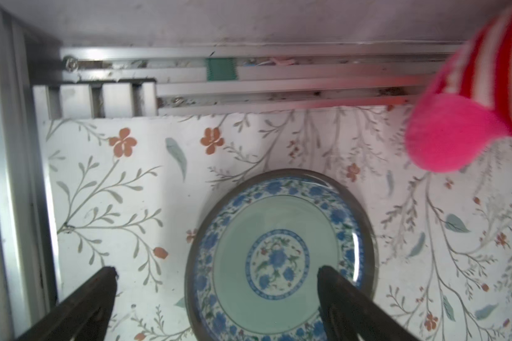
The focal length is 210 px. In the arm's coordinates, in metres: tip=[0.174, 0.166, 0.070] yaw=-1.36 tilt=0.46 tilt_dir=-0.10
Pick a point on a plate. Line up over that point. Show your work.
Plate: at (289, 225)
Going straight down, the gripper lands at: (215, 231)
Offset right in the picture: about 0.058 m
Offset up in the picture: about 0.000 m
Picture right, in the arm's axes = (cos(yaw), sin(yaw)) = (cos(-1.36), sin(-1.36)) = (0.209, -0.978)
Picture up, in the arm's axes = (-sin(yaw), cos(yaw)) = (0.978, 0.209)
Move = offset right * picture right + offset up * picture up = 0.058 * (0.209, -0.978) + 0.000 * (0.978, 0.209) = (0.012, -0.057) m
Target = tip + move = (0.174, 0.166) + (0.012, -0.057) = (0.186, 0.109) m
Distance to move = sqrt(0.012^2 + (-0.057)^2) = 0.058 m
Lined up before moving (within 0.02 m)? 0.058 >= 0.02, so no
